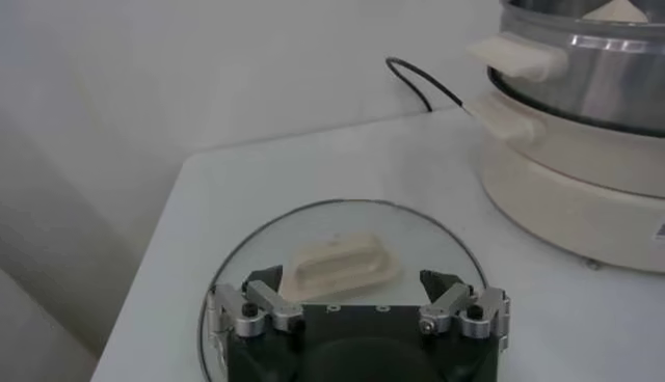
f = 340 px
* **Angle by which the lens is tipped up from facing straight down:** 51 deg
